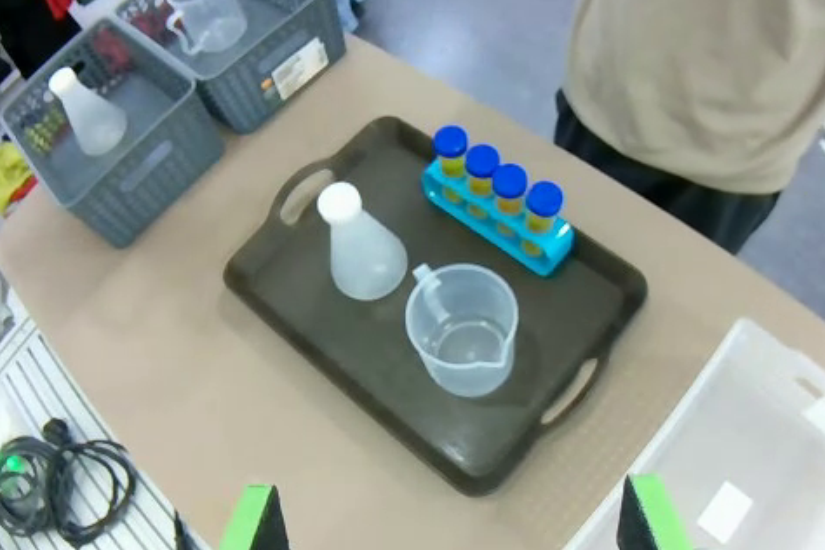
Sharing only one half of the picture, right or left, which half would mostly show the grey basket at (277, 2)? left
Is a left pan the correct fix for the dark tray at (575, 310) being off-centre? no
